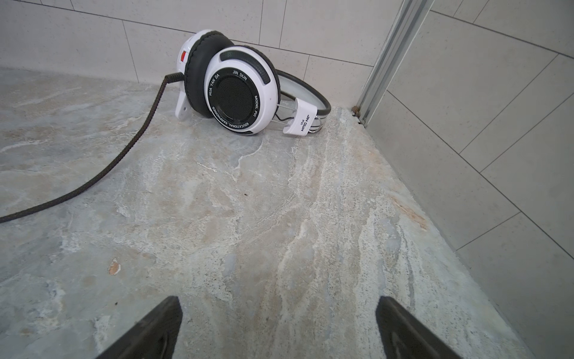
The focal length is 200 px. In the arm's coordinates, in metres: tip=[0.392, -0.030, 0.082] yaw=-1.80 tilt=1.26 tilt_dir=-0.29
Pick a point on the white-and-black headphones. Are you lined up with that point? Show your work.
White-and-black headphones: pixel (239, 93)
Going straight down, the gripper lands at: (257, 344)
Offset right in the picture ≈ -0.041 m
Offset up in the picture ≈ 0.221 m
Picture right, in the arm's axes = (cos(yaw), sin(yaw)) = (cos(-1.80), sin(-1.80)) = (-0.227, -0.974)
Picture up, in the arm's axes = (-sin(yaw), cos(yaw)) = (0.974, -0.227)
Move = offset right * picture right + offset up * picture up = -0.041 * (-0.227, -0.974) + 0.221 * (0.974, -0.227) = (0.225, -0.010) m
New position = tip + move = (0.392, -0.030) + (0.225, -0.010) = (0.617, -0.040) m
Length of the move = sqrt(0.225^2 + (-0.010)^2) = 0.225 m
Lined up (within 0.02 m)? 0.225 >= 0.02, so no
